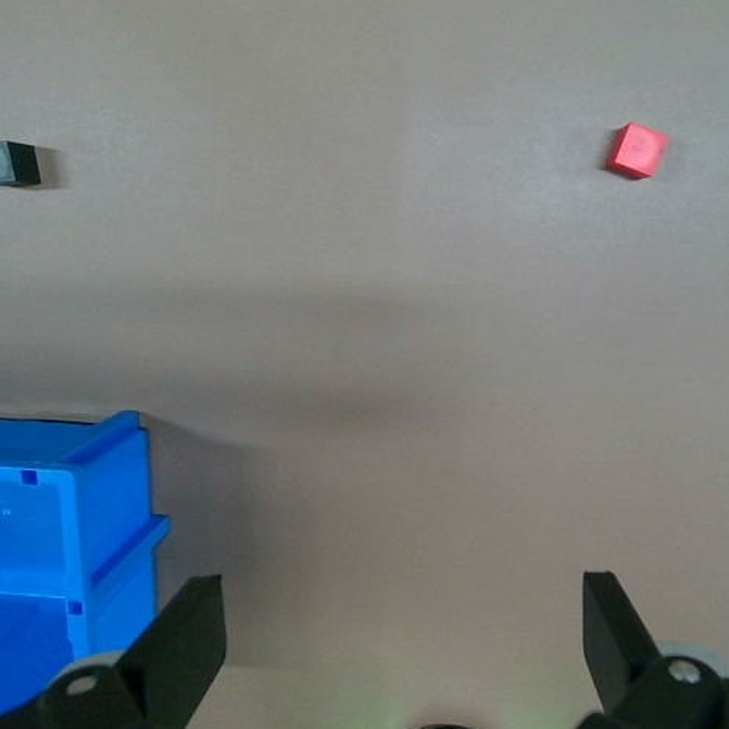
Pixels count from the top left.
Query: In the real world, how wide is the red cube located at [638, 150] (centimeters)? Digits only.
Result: 4.0
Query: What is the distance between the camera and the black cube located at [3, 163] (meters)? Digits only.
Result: 0.529
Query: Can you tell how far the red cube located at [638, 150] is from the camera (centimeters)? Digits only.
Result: 52.1
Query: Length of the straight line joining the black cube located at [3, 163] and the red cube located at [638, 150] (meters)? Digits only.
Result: 0.551
